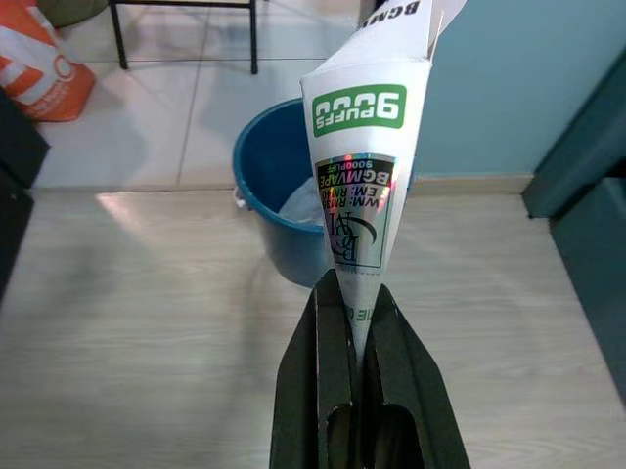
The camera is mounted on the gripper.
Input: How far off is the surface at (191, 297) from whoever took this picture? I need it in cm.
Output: 82.7 cm from the camera.
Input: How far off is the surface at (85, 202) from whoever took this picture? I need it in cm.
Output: 94.0 cm from the camera.
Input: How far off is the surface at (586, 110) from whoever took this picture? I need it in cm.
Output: 76.2 cm from the camera.
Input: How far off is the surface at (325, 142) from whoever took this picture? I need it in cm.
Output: 7.5 cm from the camera.
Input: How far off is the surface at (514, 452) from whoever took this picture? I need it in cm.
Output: 68.2 cm from the camera.
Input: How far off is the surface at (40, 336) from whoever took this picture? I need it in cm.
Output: 80.0 cm from the camera.
